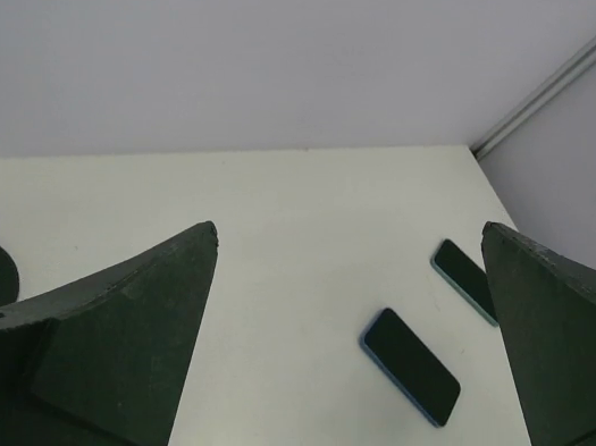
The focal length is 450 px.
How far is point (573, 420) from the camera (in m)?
0.088
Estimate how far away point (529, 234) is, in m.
0.892
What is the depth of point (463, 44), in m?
0.619
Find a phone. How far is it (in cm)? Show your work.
Location: (389, 343)
Edge pixels: (371, 322), (451, 409)
Apparent size = sqrt((451 - 371)^2 + (409 - 322)^2) = 118 px
Physical size: about 14.5 cm
Distance = focal length * physical size / apparent size = 450 * 14.5 / 118 = 55.3 cm
